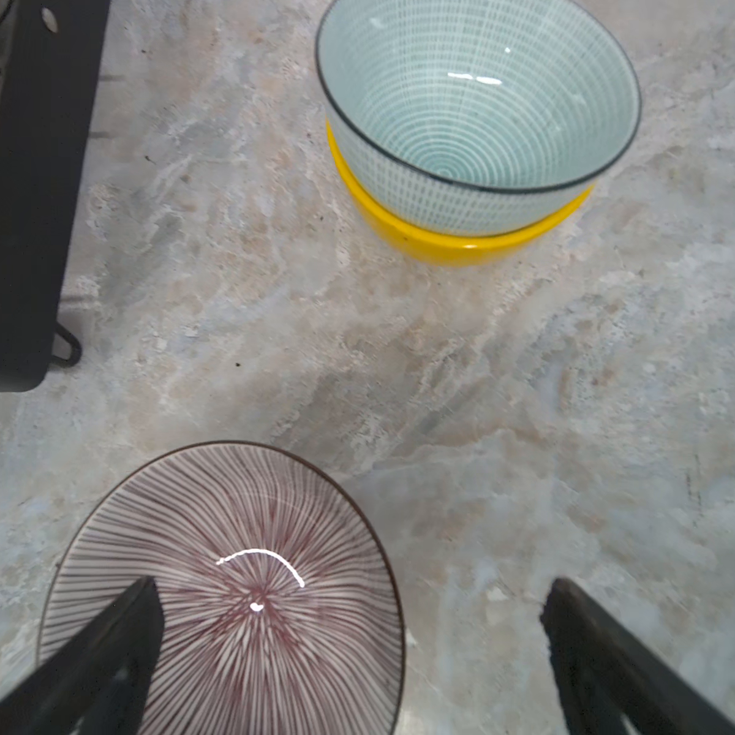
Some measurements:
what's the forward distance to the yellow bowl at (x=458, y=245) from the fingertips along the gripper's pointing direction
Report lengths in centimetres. Roughly 9.3 cm ahead of the tips.
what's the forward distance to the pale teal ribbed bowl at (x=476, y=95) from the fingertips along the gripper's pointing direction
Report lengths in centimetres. Roughly 15.6 cm ahead of the tips.
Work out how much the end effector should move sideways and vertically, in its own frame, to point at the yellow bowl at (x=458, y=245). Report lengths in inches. It's 1.4 in to the right and 2.3 in up.
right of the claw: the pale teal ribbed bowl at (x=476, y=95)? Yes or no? Yes.
